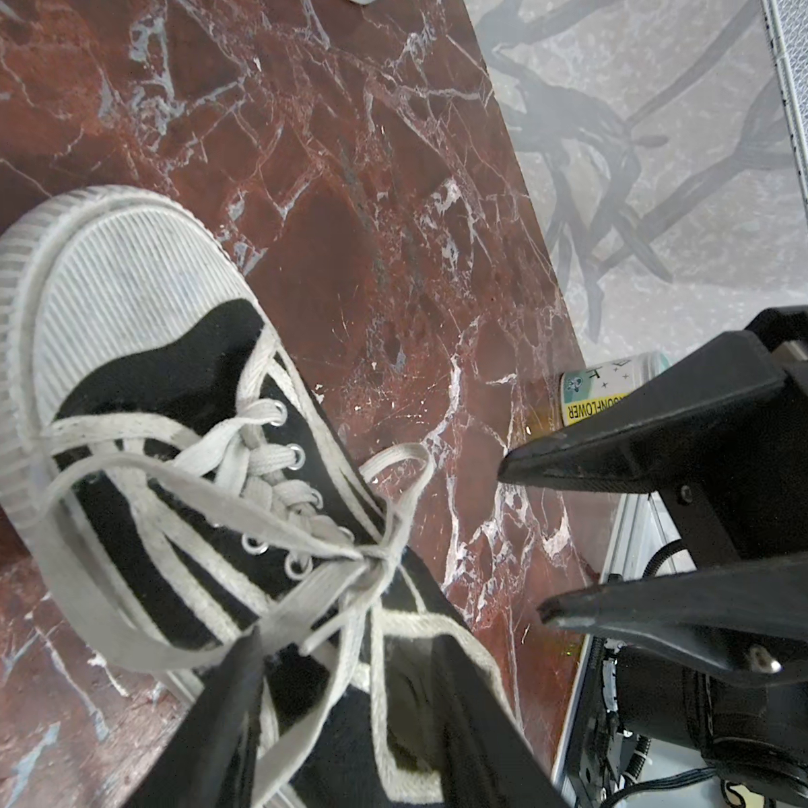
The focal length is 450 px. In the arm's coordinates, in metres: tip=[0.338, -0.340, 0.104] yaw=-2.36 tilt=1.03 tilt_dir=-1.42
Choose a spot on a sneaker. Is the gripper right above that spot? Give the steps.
Sneaker: at (157, 450)
Going straight down, the gripper lands at: (281, 651)
Gap right in the image ≈ -0.023 m
Gap up in the image ≈ 0.047 m
Image right, in the arm's axes = (cos(yaw), sin(yaw)) = (cos(-2.36), sin(-2.36)) = (-0.710, -0.704)
Image up, in the arm's axes = (-sin(yaw), cos(yaw)) = (0.704, -0.710)
Move = gap right × image right + gap up × image up = -0.023 × (-0.710, -0.704) + 0.047 × (0.704, -0.710) = (0.049, -0.017) m
Target = tip + move = (0.338, -0.340) + (0.049, -0.017) = (0.387, -0.357) m
Distance to move = √(0.049² + (-0.017)²) = 0.052 m
Lined up (within 0.02 m)? 0.052 ≥ 0.02, so no
